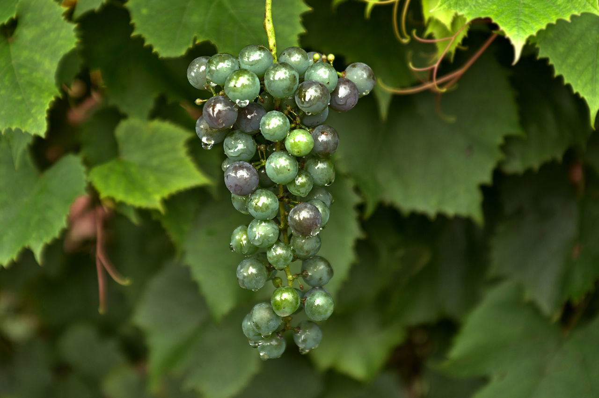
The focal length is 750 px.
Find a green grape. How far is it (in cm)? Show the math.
Location: (242, 87)
Edges: (239, 106), (245, 69)
Size in pixels = sqrt((245 - 239)**2 + (106 - 69)**2) = 37 px
Real size ~ 1.6 cm
Distance = focal length * real size / size in pixels = 750 * 1.6 / 37 = 32.4 cm
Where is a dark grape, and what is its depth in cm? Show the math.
Location: (312, 97)
Edges: (295, 91), (328, 103)
Size in pixels = sqrt((328 - 295)**2 + (103 - 91)**2) = 35 px
Real size ~ 1.5 cm
Distance = focal length * real size / size in pixels = 750 * 1.5 / 35 = 32.1 cm
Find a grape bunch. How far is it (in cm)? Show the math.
Location: (278, 176)
Edges: (263, 47), (282, 351)
Size in pixels = sqrt((282 - 263)**2 + (351 - 47)**2) = 305 px
Real size ~ 13.6 cm
Distance = focal length * real size / size in pixels = 750 * 13.6 / 305 = 33.4 cm
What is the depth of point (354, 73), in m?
0.34
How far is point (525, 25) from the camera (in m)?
0.37
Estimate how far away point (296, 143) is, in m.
0.32
